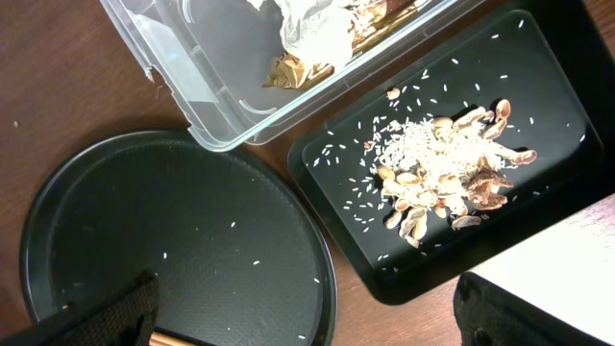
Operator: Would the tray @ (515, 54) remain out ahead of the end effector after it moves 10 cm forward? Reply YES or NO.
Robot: YES
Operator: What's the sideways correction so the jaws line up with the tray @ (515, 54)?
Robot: 19.5 cm to the right, roughly.
